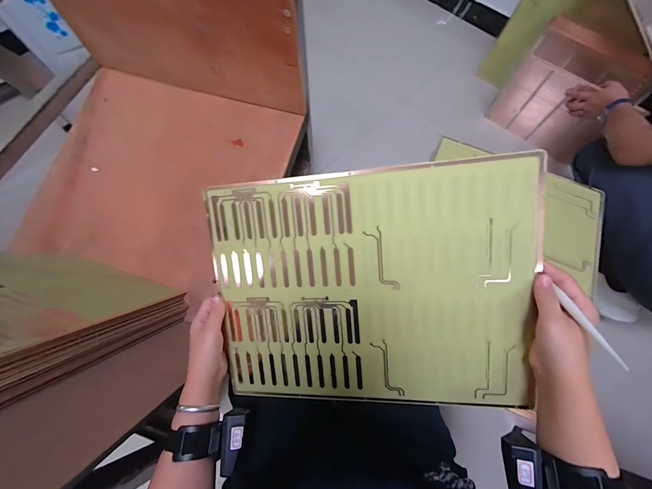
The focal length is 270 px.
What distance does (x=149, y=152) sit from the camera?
2.381ft

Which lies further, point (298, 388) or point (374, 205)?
point (298, 388)

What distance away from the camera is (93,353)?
42.2 centimetres

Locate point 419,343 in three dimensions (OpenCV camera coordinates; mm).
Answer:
(128, 135, 375)

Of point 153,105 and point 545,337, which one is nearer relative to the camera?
point 545,337

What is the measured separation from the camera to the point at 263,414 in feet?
1.453

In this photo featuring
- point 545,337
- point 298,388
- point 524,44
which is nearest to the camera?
point 545,337

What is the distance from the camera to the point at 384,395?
0.397m

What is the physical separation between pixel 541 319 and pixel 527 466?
0.158m

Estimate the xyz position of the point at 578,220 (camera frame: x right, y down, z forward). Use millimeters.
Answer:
(474, -45, 515)

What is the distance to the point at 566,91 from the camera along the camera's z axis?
910 mm

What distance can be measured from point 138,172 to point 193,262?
287 mm

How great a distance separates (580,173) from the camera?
81.8 centimetres

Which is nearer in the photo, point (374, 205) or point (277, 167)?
point (374, 205)

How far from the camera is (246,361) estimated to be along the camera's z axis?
0.433 m

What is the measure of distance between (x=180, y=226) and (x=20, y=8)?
1.227m

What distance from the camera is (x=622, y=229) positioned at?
70.1cm

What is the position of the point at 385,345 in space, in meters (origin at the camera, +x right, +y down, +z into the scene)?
(0.083, 0.142, 0.383)

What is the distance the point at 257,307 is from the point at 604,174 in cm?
99.0

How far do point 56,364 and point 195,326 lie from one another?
18.0 cm

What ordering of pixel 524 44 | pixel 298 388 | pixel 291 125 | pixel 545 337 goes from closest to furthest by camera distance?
pixel 545 337 < pixel 298 388 < pixel 291 125 < pixel 524 44

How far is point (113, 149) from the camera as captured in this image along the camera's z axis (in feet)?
2.384

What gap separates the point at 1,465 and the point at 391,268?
44.9 cm
